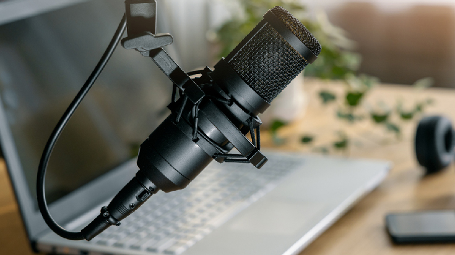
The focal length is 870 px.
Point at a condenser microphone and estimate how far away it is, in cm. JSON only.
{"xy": [216, 115], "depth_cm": 64.9}
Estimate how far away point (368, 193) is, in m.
0.97
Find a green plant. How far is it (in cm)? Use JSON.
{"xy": [321, 68], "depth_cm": 118.6}
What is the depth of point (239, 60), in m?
0.65
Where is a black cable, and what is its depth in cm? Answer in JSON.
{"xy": [59, 132], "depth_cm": 65.7}
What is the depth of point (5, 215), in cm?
95.3
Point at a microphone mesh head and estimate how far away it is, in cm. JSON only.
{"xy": [272, 57], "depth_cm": 64.9}
